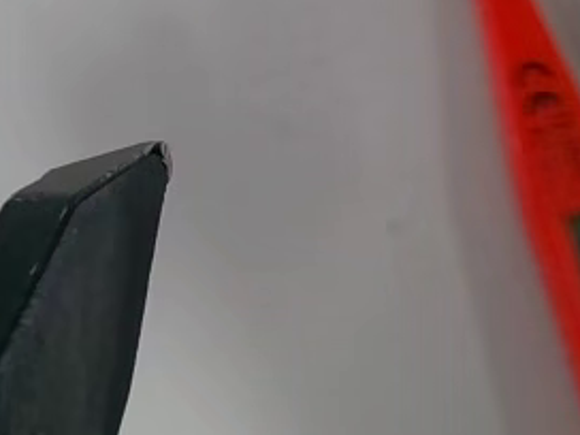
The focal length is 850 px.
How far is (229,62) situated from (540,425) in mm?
79

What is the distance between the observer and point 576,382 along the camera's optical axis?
0.139m

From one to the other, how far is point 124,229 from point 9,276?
2.1 centimetres

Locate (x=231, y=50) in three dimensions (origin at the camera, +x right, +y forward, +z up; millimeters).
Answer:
(-10, 137, 27)

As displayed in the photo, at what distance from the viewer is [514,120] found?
13.2 centimetres

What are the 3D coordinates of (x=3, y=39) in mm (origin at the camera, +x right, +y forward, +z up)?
(-46, 139, 29)

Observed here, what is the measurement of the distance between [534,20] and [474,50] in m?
0.011

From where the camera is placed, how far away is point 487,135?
13.7 cm

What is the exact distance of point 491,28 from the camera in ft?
0.434

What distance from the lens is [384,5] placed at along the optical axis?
0.135 metres

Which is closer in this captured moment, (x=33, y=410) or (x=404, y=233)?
(x=33, y=410)

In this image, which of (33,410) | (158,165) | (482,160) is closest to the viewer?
(33,410)

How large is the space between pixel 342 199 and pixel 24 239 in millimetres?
72

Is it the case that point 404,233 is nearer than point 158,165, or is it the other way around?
point 158,165

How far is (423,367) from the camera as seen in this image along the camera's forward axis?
0.462ft

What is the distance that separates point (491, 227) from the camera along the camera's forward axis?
13.8 cm

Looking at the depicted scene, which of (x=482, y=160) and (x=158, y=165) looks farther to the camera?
(x=482, y=160)

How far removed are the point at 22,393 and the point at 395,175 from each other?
8.2 centimetres

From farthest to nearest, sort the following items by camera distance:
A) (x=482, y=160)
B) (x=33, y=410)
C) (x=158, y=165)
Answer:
1. (x=482, y=160)
2. (x=158, y=165)
3. (x=33, y=410)

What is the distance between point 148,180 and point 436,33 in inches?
2.33

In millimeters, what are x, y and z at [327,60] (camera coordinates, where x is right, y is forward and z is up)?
(6, 137, 26)

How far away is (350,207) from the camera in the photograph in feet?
0.455

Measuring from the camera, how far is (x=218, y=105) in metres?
0.138
